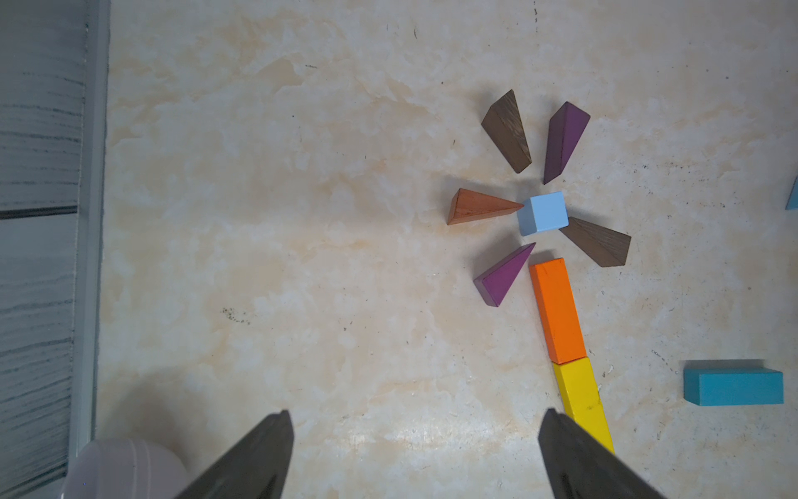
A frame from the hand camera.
the light-blue cube at (541, 215) vertical misalignment, end effector frame (cm): up: 1.4
the light-blue cube at (541, 215) side relative to gripper (left/right): right
the orange bar at (550, 274) sideways distance from gripper (cm): right: 13.0
end effector to the orange bar at (550, 274) axial (cm): 16.3
depth at the light-blue cube at (541, 215) (cm): 24.2
